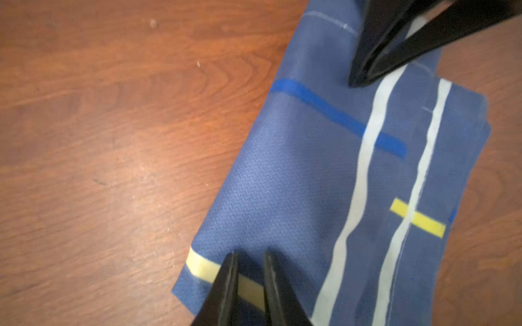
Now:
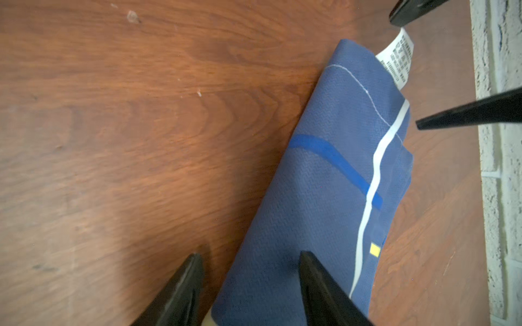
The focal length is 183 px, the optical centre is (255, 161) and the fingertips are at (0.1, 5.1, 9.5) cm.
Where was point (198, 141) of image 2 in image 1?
[198, 99]
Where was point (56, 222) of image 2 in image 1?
[107, 153]
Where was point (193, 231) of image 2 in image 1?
[195, 171]
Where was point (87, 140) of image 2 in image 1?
[125, 102]
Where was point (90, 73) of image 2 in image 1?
[129, 62]
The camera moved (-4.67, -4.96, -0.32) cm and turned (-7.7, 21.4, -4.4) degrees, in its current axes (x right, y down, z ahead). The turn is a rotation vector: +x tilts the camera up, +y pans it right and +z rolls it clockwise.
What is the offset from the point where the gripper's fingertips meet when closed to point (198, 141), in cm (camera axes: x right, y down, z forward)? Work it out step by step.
Match in image 1: (198, 99)
Lens distortion: small
With the camera's turn undone = (198, 99) rotated by (7.7, -21.4, 4.4) degrees = (109, 43)
Shift in y = 43 − 141 = -98 px
Pixels from centre = 43 − 161 = -118 px
Depth = (focal length × move down − pixels from centre × move ahead) / shift = (183 × (-4.96) − (-118) × (-0.32)) / (-98) = (-907.68 − 37.76) / (-98) = -945.44 / (-98) = 9.6 cm
Right of the camera = (x − centre x) × depth / focal length = (198 − 255) × 9.6 / 183 = -3.0 cm
Down from the camera = (y − centre y) × depth / focal length = (141 − 161) × 9.6 / 183 = -1.0 cm
Offset = (right, down, depth) − fingertips = (-3.0, -1.0, 9.6) − (0.1, 5.1, 9.5) = (-3.1, -6.1, 0.1) cm
Is that point where the fingertips would close? no
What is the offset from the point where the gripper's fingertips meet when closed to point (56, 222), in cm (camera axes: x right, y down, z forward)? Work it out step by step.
Match in image 1: (107, 153)
Lens distortion: small
With the camera's turn undone = (107, 153) rotated by (7.7, -21.4, 4.4) degrees = (-72, 93)
Shift in y = 93 − 222 = -129 px
Pixels from centre = 93 − 161 = -68 px
Depth = (focal length × move down − pixels from centre × move ahead) / shift = (183 × (-4.96) − (-68) × (-0.32)) / (-129) = (-907.68 − 21.76) / (-129) = -929.44 / (-129) = 7.2 cm
Right of the camera ≈ -7.8 cm
Down from the camera ≈ 2.2 cm
Offset = (right, down, depth) − fingertips = (-7.8, 2.2, 7.2) − (0.1, 5.1, 9.5) = (-7.9, -2.9, -2.3) cm
Is that point where the fingertips would close? no
